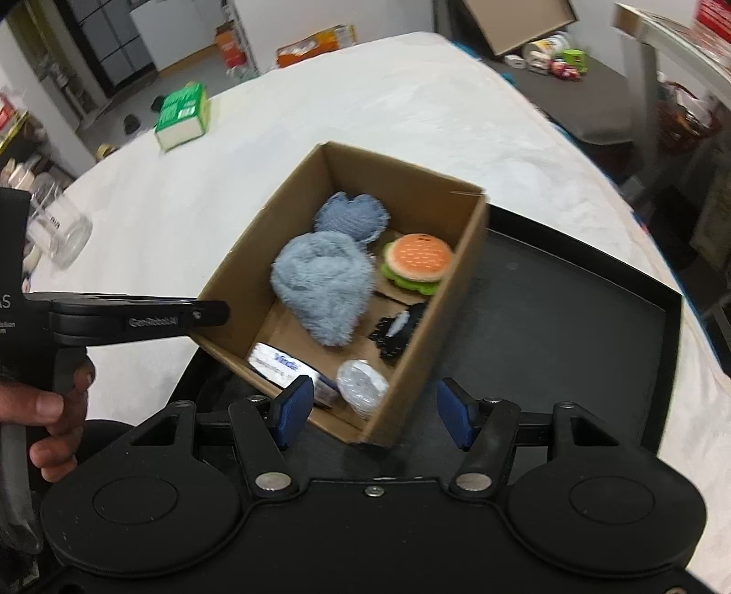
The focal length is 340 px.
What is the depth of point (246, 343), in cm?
28.6
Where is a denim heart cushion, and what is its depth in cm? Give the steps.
Pixel: (352, 217)
Opposite edges: (322, 205), (385, 229)
Size in pixels = √((385 - 322)² + (229 - 205)²) = 67 px
Actual size ≈ 6.2 cm
Distance from the camera = focal length · actual size / size in pixels = 340 · 6.2 / 67 = 31.5 cm
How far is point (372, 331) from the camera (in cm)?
28.8
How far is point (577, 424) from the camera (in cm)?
7.6
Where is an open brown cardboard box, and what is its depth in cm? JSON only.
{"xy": [462, 256], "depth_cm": 21.6}
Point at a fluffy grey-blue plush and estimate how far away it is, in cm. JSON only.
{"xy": [320, 288], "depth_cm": 24.1}
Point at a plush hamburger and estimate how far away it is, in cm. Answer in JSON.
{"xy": [418, 261], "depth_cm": 27.5}
